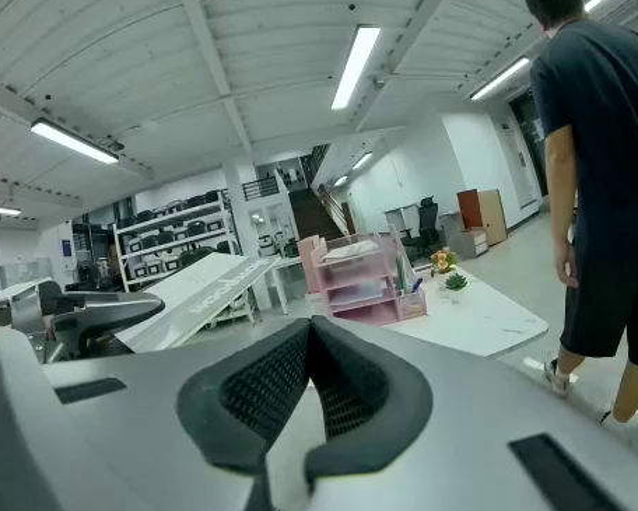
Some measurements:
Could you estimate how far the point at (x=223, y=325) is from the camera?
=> approx. 301.3 cm
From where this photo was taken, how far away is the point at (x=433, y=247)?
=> approx. 363.1 cm
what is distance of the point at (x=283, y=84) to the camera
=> approx. 195.9 cm
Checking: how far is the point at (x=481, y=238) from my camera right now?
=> approx. 282.5 cm
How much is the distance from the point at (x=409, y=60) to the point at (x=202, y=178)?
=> approx. 452.4 cm
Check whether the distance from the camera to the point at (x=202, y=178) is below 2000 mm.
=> no
